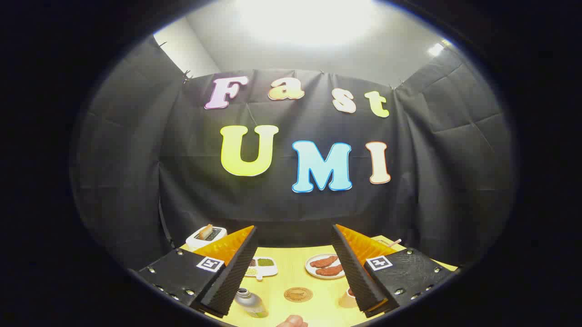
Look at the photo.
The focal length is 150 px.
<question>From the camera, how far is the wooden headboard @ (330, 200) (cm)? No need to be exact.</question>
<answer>Not in this picture.</answer>
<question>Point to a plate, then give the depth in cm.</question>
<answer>(325, 266), 46 centimeters</answer>
